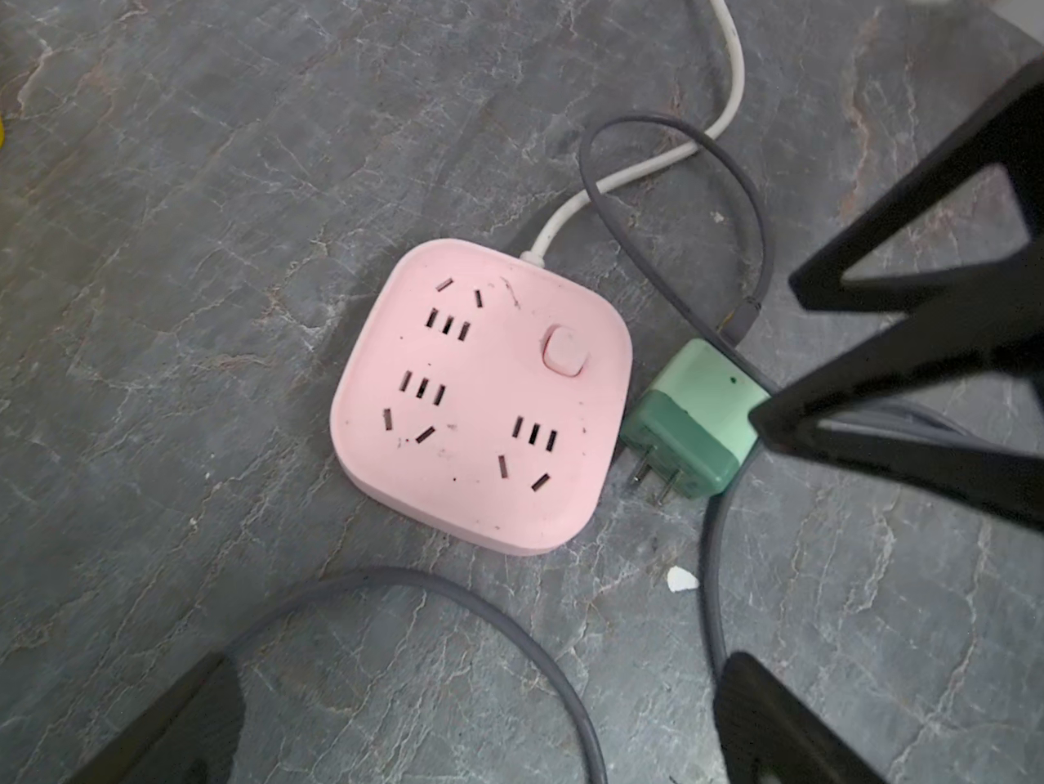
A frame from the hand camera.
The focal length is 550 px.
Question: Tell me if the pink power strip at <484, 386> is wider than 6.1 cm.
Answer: yep

